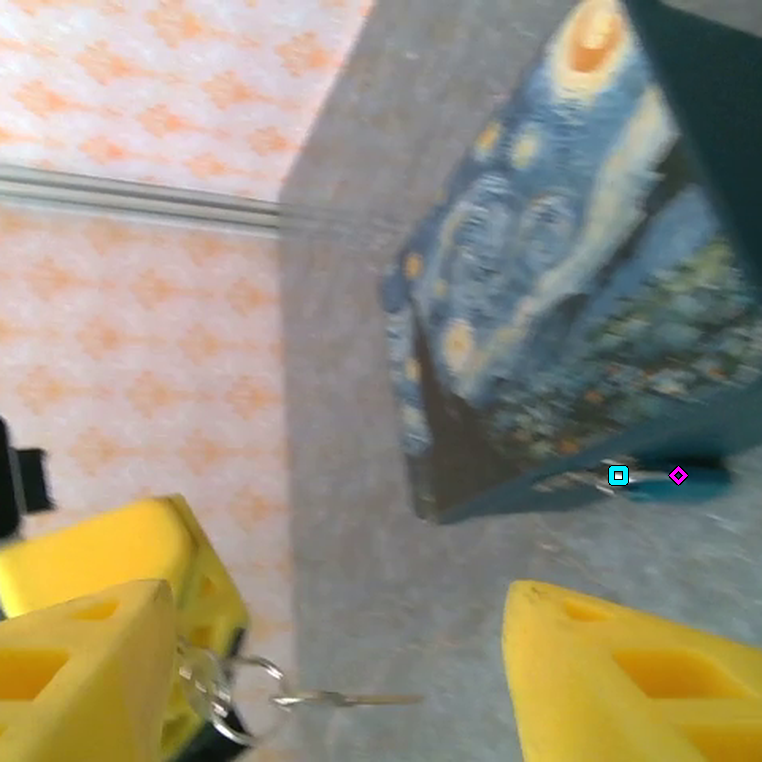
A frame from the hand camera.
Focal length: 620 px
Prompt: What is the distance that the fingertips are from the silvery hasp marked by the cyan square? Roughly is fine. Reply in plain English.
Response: Looks like 146 millimetres.

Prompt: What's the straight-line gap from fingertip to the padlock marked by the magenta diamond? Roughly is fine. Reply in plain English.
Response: Close to 160 millimetres.

